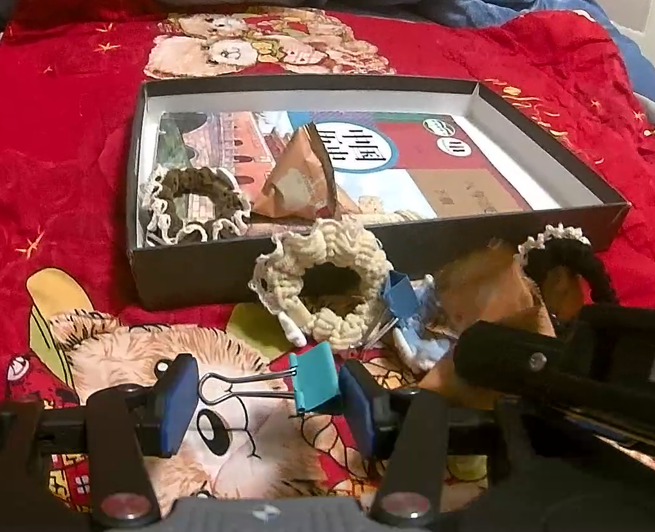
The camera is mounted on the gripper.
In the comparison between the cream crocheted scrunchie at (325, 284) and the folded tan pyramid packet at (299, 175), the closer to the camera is the cream crocheted scrunchie.
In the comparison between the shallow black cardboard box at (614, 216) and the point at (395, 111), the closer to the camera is the shallow black cardboard box at (614, 216).
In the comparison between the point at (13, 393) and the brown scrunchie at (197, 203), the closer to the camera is the point at (13, 393).
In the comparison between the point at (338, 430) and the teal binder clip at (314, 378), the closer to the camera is the teal binder clip at (314, 378).
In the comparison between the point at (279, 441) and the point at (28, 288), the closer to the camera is the point at (279, 441).
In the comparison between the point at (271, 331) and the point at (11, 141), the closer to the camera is the point at (271, 331).
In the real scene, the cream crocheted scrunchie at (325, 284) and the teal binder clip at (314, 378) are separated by 0.084 metres, point to point.
